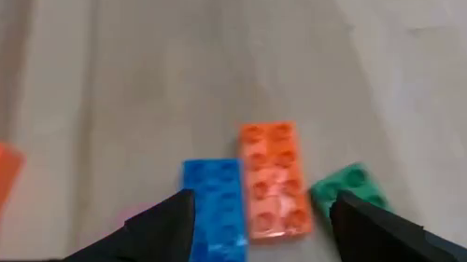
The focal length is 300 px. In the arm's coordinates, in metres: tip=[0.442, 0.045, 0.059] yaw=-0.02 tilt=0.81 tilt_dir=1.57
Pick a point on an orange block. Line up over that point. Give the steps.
Orange block: pixel (278, 207)
Going straight down, the gripper lands at: (259, 225)
Error right in the image ≈ 0.010 m
Error up in the image ≈ 0.009 m
Image right, in the arm's axes = (cos(yaw), sin(yaw)) = (cos(-0.02), sin(-0.02)) = (1.000, -0.020)
Image up, in the arm's axes = (-sin(yaw), cos(yaw)) = (0.020, 1.000)
Move = error right * image right + error up * image up = 0.010 * (1.000, -0.020) + 0.009 * (0.020, 1.000) = (0.010, 0.009) m
Goal = tip + move = (0.442, 0.045) + (0.010, 0.009) = (0.452, 0.054) m
Length of the move = sqrt(0.010^2 + 0.009^2) = 0.013 m
Lined up to begin with (within 0.02 m)? 0.013 < 0.02, so yes
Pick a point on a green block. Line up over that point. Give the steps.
Green block: pixel (351, 179)
Going straight down, the gripper lands at: (259, 225)
Error right in the image ≈ 0.050 m
Error up in the image ≈ 0.025 m
Image right, in the arm's axes = (cos(yaw), sin(yaw)) = (cos(-0.02), sin(-0.02)) = (1.000, -0.020)
Image up, in the arm's axes = (-sin(yaw), cos(yaw)) = (0.020, 1.000)
Move = error right * image right + error up * image up = 0.050 * (1.000, -0.020) + 0.025 * (0.020, 1.000) = (0.051, 0.024) m
Goal = tip + move = (0.442, 0.045) + (0.051, 0.024) = (0.493, 0.069) m
Length of the move = sqrt(0.051^2 + 0.024^2) = 0.056 m
Lined up to begin with (within 0.02 m)? 0.056 >= 0.02, so no
